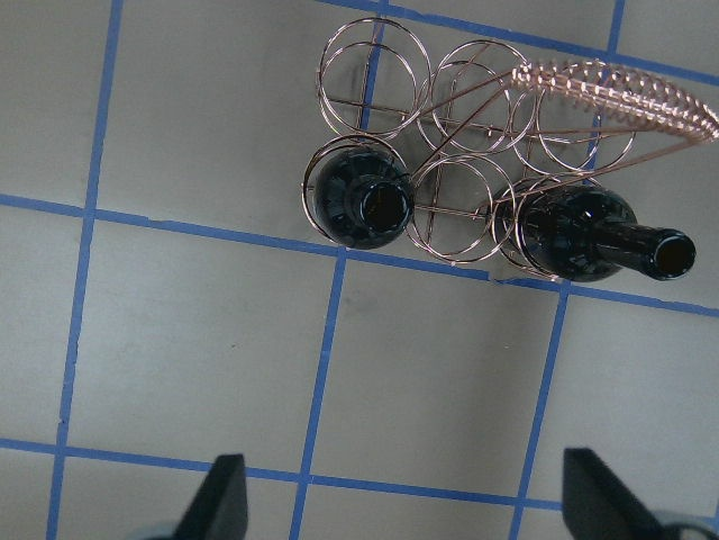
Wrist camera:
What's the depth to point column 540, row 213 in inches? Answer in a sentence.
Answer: Point column 540, row 213 sits 15.5 inches from the camera.
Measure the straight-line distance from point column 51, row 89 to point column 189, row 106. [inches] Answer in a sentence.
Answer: Point column 189, row 106 lies at a distance from point column 51, row 89 of about 4.9 inches.
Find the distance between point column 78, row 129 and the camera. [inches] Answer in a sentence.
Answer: In camera coordinates, point column 78, row 129 has a depth of 19.0 inches.
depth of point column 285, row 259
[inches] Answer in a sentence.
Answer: The camera sees point column 285, row 259 at a depth of 20.2 inches.
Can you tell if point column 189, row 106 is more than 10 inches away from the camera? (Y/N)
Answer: Y.
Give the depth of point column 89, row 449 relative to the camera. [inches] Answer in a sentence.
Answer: Measured from the camera, point column 89, row 449 is 20.3 inches away.
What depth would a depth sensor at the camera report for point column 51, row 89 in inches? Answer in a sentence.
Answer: Seen from the camera, point column 51, row 89 lies at a depth of 18.7 inches.
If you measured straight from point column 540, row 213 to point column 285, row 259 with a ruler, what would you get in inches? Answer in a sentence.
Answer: The Euclidean distance from point column 540, row 213 to point column 285, row 259 measures 9.7 inches.
